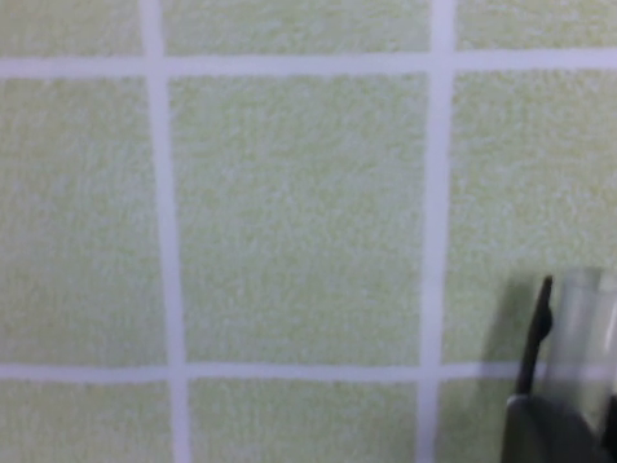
Measured from the camera, the farther of pixel <563, 449> and pixel <581, 234> is pixel <581, 234>.
The scene depth at pixel <176, 144> is 127 mm.
The photo places pixel <397, 364> at a depth of 129 mm.
Judging by eye, pixel <423, 301> is 126 mm from the camera.
In this image, the depth of pixel <338, 154> is roughly 127 mm.
From where the picture was taken, pixel <374, 219> is about 125 mm away.
The actual distance between pixel <397, 364> and pixel <581, 234> is close to 35 mm.
Taking depth into account, pixel <563, 449> and pixel <423, 301> are 37 mm apart.
